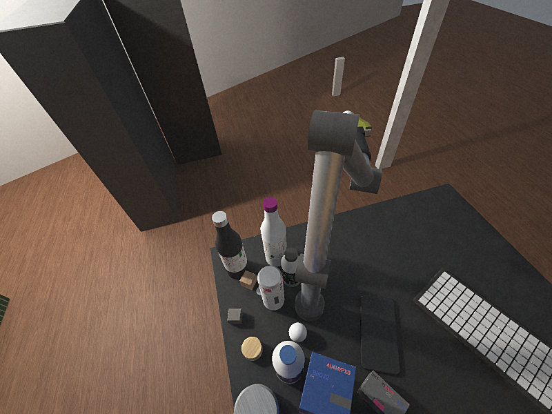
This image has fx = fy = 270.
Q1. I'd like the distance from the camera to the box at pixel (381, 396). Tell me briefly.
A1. The camera is 49.3 cm from the box at pixel (381, 396).

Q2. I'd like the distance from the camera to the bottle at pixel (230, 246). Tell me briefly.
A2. The camera is 59.2 cm from the bottle at pixel (230, 246).

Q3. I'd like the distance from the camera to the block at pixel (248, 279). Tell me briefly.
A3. The camera is 66.8 cm from the block at pixel (248, 279).

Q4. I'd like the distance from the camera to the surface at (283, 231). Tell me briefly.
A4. The camera is 62.0 cm from the surface at (283, 231).

